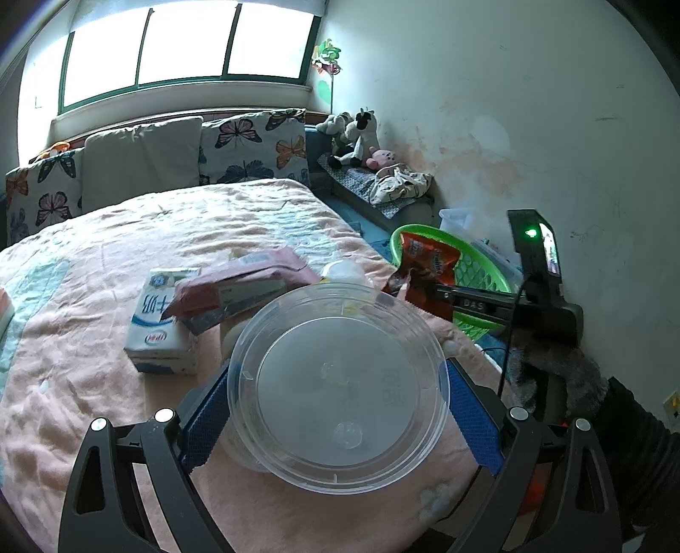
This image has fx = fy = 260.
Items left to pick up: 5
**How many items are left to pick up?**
5 items

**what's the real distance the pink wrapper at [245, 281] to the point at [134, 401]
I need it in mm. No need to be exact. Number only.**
158

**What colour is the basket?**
The basket is green.

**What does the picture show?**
A gripper holds a clear round plastic container over a bed with a few packages on it, with cushions, stuffed toys and a window behind.

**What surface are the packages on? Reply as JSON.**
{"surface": "bed with a pale pink cover"}

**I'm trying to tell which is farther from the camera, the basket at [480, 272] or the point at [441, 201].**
point at [441, 201]

